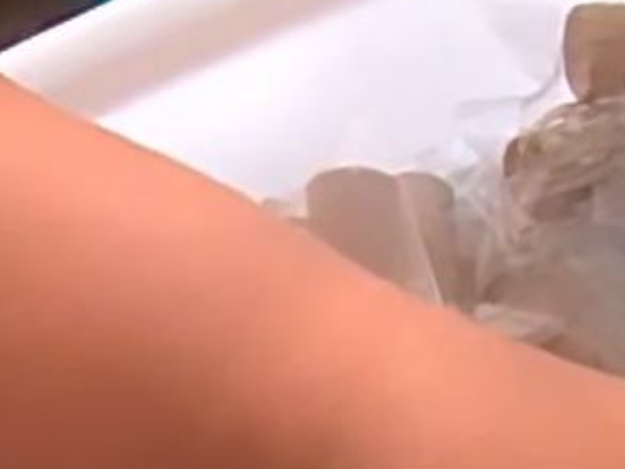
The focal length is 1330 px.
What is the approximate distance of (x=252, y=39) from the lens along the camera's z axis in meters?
0.28

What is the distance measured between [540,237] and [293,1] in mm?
84

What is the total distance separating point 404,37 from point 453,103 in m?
0.03

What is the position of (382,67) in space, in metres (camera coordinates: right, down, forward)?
(0.016, -0.038, 0.307)

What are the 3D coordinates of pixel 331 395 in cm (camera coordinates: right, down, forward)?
(0.3, 2.4, 20.2)

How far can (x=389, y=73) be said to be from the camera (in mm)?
310

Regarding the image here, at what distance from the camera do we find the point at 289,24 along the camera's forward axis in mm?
283

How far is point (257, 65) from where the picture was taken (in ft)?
0.96

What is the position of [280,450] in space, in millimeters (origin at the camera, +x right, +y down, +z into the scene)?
(-5, 32, 202)

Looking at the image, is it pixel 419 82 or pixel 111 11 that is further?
pixel 419 82

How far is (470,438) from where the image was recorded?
197 millimetres

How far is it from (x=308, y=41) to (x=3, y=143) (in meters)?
0.09

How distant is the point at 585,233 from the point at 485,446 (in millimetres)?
129

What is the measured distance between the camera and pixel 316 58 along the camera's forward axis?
0.974ft

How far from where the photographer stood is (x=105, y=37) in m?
0.28

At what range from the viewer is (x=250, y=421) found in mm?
201

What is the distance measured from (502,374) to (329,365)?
2.8 centimetres

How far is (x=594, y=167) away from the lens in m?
0.31
